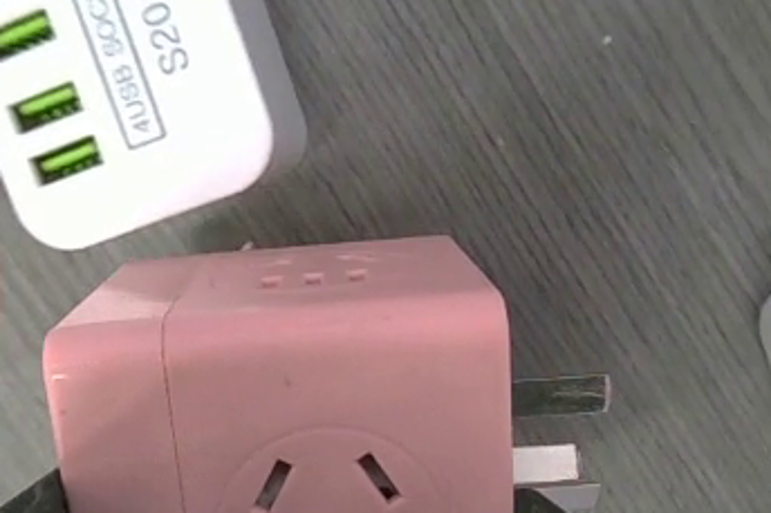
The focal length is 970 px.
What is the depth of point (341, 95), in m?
0.19
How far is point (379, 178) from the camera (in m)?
0.19
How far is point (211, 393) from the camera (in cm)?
12.3
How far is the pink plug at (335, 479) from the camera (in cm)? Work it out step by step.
Real size ≈ 5.8 cm
Edge pixels: (68, 499), (512, 466)
Apparent size = √((512 − 68)² + (499 − 466)²) = 445 px
Distance = focal length × real size / apparent size = 970 × 5.8 / 445 = 12.6 cm
